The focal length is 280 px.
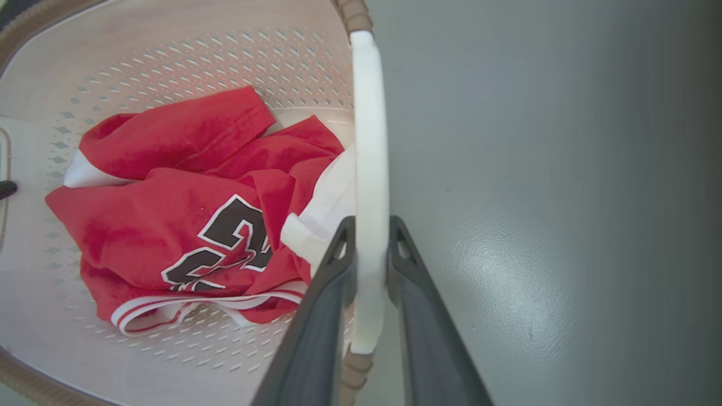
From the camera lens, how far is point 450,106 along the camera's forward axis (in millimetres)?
242

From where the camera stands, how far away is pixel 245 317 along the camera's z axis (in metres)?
0.199

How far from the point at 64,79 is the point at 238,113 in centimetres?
11.3

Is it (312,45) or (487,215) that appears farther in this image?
(487,215)

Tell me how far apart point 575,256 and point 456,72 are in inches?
7.29

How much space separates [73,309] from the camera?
0.610 feet

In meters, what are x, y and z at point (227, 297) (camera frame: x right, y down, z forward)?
(-0.095, 0.069, 0.193)

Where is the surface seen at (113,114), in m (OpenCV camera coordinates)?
(-0.195, -0.068, 0.207)

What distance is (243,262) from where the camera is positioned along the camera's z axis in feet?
0.647

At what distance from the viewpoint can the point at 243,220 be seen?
0.603ft

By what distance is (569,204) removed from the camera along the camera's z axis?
220mm

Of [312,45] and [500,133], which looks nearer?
[312,45]

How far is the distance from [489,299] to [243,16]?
0.871 ft

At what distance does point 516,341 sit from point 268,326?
19.8 cm

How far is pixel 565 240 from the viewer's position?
22.0 cm

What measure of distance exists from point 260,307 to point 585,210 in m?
0.266

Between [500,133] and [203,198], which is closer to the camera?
[203,198]

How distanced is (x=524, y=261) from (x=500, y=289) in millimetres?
30

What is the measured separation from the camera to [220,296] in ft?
0.630

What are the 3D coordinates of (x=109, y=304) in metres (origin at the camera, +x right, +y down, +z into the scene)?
(-0.168, 0.069, 0.174)

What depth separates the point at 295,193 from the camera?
0.180 metres
